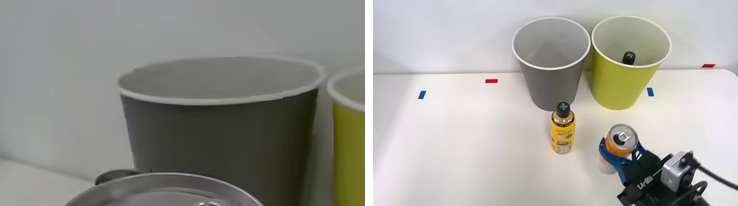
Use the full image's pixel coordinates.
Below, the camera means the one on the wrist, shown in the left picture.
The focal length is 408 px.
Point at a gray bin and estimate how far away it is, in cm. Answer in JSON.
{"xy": [220, 135], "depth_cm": 32.7}
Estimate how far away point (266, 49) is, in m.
0.465
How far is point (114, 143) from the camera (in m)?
0.657
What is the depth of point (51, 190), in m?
0.684
